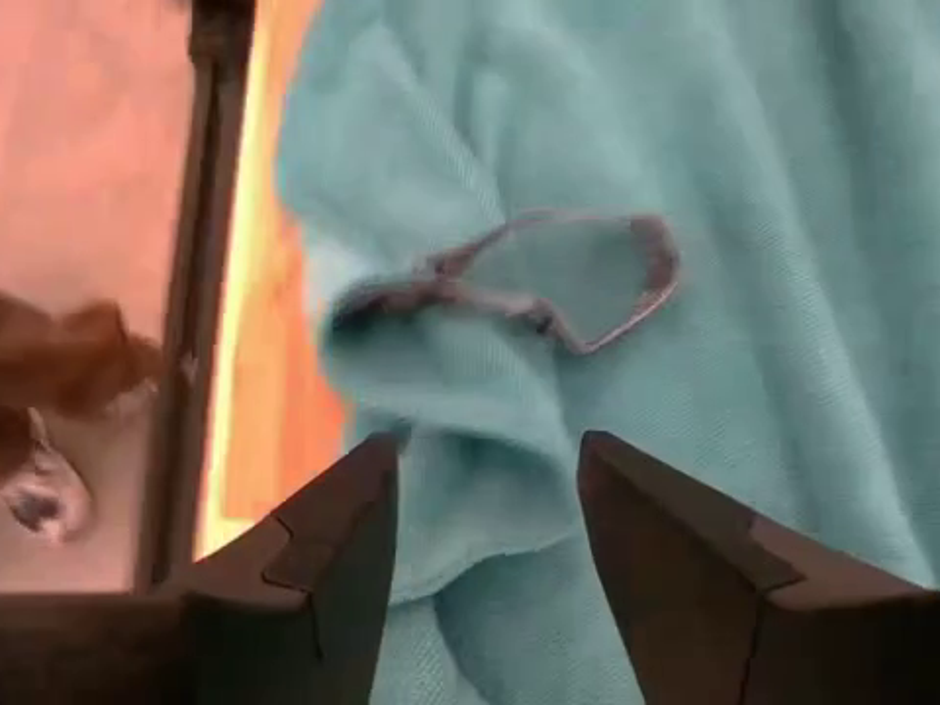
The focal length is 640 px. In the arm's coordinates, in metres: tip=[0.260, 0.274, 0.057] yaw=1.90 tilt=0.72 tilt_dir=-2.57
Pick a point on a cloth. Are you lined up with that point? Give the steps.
Cloth: pixel (831, 130)
Where the gripper would land if lowered straight down: (523, 497)
Gap right in the image: about 0.097 m
Gap up in the image: about 0.112 m
Image right, in the arm's axes = (cos(yaw), sin(yaw)) = (cos(1.90), sin(1.90)) = (-0.323, 0.946)
Image up, in the arm's axes = (-sin(yaw), cos(yaw)) = (-0.946, -0.323)
Move = gap right * image right + gap up * image up = 0.097 * (-0.323, 0.946) + 0.112 * (-0.946, -0.323) = (-0.137, 0.056) m
New position = tip + move = (0.260, 0.274) + (-0.137, 0.056) = (0.123, 0.330) m
Length of the move = sqrt((-0.137)^2 + 0.056^2) = 0.148 m
Lined up (within 0.02 m)? 0.148 >= 0.02, so no
